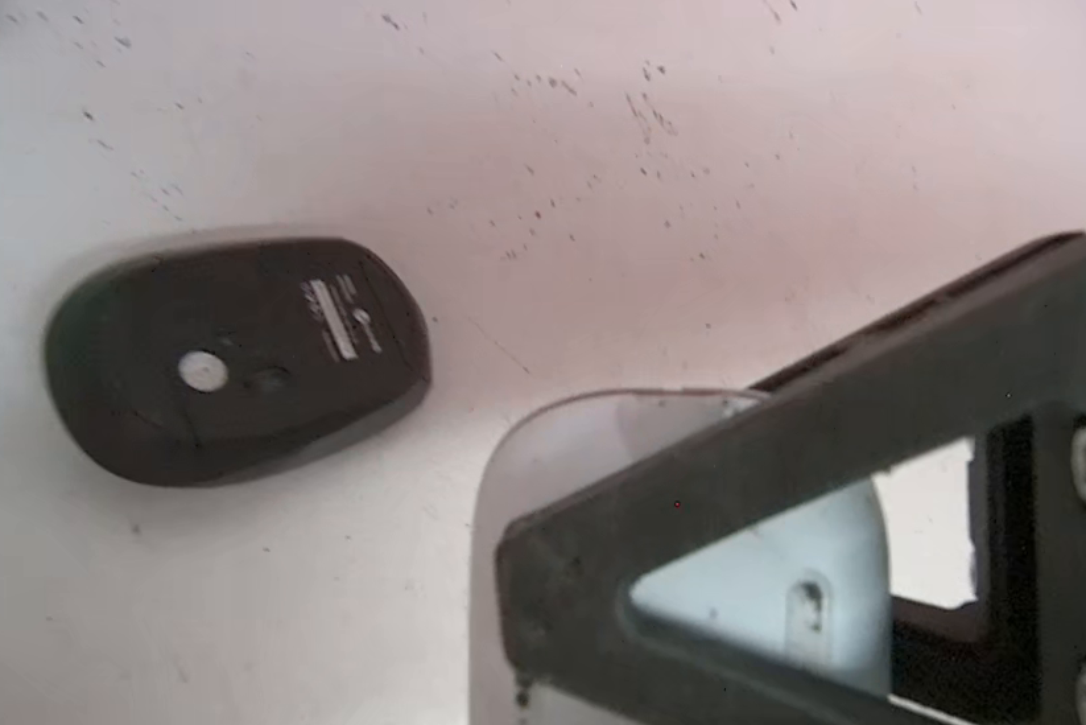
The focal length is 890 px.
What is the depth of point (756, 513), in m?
0.094
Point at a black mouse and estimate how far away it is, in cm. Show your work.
Pixel: (228, 358)
Edge pixels: (219, 244), (254, 476)
Span in pixels = sqrt((254 - 219)^2 + (476 - 244)^2) = 235 px
Physical span: about 6.0 cm
Depth = focal length * physical span / span in pixels = 890 * 6.0 / 235 = 22.7 cm
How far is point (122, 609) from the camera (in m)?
0.222
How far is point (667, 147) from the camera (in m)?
0.365
